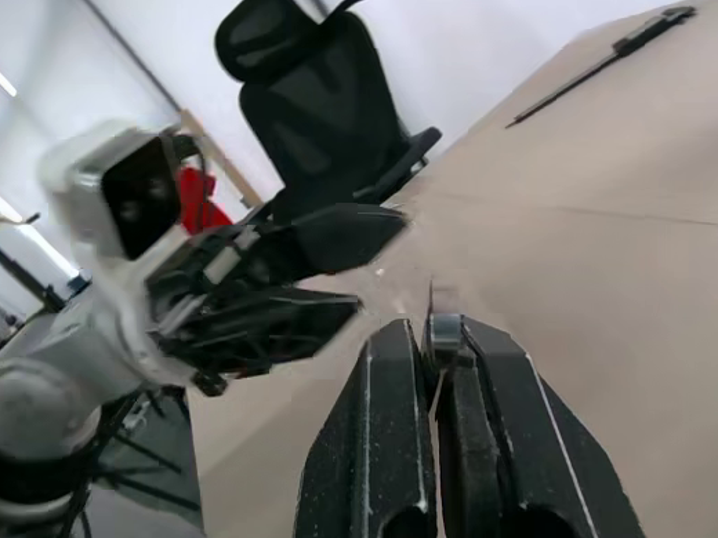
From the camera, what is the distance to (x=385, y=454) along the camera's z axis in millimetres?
61

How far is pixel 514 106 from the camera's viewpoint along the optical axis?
76.0cm

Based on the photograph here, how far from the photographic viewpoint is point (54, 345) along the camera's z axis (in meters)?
0.278

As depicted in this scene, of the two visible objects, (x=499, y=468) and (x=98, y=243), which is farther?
(x=98, y=243)

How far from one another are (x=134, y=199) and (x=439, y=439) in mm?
179

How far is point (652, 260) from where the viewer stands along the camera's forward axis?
0.337m

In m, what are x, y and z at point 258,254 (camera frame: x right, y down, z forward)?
(-0.043, -0.006, 0.240)

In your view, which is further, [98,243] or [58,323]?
[58,323]

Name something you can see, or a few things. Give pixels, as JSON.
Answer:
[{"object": "black office chair", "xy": [325, 86]}]

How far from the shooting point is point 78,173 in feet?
0.661

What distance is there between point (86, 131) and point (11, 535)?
0.847 ft

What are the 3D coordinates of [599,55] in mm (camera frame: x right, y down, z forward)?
(314, -277, 711)

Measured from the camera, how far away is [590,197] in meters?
0.443

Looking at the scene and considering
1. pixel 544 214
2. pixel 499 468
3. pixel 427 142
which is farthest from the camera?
pixel 427 142

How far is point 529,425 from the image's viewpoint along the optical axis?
0.065 meters

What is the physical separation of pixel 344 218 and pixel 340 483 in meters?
0.179

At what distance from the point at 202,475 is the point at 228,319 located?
1.000 feet

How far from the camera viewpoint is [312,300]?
194 mm
